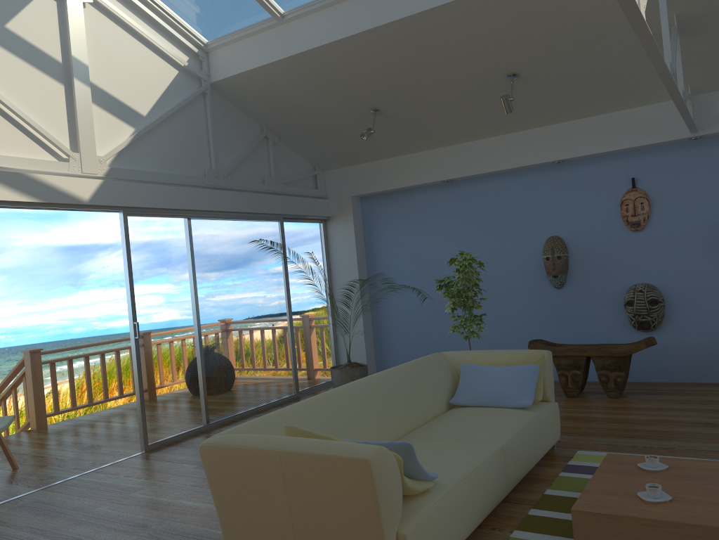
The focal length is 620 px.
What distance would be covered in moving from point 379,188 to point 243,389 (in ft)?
8.92

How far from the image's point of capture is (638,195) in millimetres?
5837

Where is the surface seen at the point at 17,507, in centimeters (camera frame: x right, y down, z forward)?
(-219, 152, 399)

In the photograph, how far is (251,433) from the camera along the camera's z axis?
2.76m

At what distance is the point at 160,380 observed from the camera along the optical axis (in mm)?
5264

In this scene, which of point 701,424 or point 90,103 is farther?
point 90,103

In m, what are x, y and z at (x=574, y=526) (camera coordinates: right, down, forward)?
(0.90, 1.08, 2.63)

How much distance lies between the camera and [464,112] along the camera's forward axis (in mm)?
6036

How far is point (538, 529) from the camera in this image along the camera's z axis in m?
2.92

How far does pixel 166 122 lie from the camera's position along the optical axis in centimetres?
559

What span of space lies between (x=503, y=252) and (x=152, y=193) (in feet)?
11.7

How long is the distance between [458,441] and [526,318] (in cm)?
346

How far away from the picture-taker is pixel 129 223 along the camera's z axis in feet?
16.8

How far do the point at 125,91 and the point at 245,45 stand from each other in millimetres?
1200

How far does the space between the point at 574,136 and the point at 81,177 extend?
4.42 metres

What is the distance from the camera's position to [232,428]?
278 cm

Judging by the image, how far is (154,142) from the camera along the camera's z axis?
17.9 feet

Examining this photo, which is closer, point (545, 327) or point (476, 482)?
point (476, 482)

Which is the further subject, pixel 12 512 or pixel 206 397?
pixel 206 397

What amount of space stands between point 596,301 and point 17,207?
5.12 meters

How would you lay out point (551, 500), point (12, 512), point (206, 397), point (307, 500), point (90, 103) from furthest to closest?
point (206, 397), point (90, 103), point (12, 512), point (551, 500), point (307, 500)

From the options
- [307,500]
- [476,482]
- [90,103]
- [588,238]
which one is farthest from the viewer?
[588,238]

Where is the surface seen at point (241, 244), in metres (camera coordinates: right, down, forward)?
(-1.18, -0.26, 6.25)
